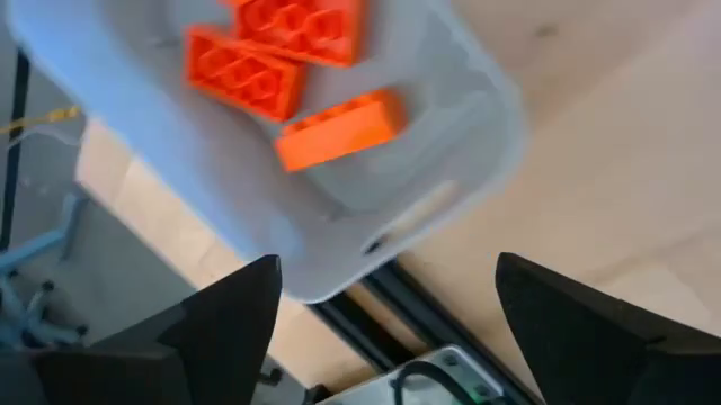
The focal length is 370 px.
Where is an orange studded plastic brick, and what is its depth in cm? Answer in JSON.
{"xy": [256, 80], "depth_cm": 19.3}
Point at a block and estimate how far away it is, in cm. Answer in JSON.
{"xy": [356, 125], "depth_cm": 18.1}
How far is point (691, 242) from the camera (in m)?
0.175
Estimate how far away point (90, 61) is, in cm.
19.4
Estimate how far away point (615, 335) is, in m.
0.065
